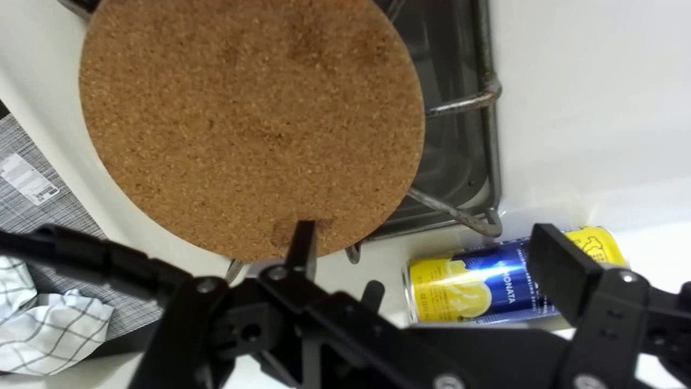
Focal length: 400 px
Prompt: How far is the cork disc at [251, 129] from me, looking through this camera, in cm?
Response: 21.8 cm from the camera.

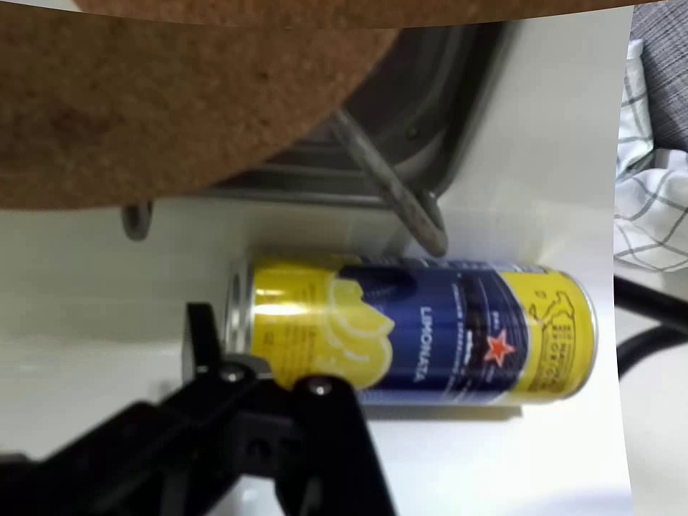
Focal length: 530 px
Prompt: How far is the can at [446, 329] from me, looking through this camera, in cm?
Response: 18.1 cm from the camera.

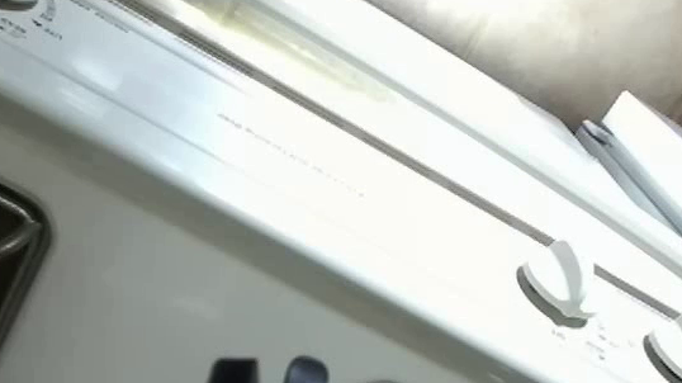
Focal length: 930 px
Prompt: How far is the spot at pixel [118, 258] from me, looking through this camera, in cm?
Response: 44.4 cm from the camera.

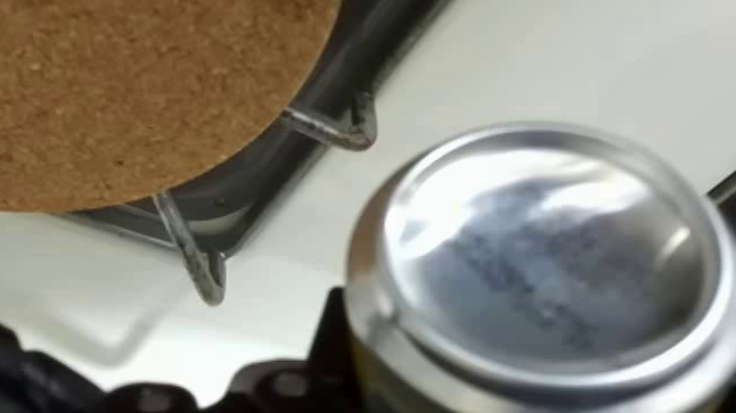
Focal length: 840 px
Prompt: How far is the can at [548, 255] from me, looking through this camera, in cm?
Response: 12.7 cm from the camera.

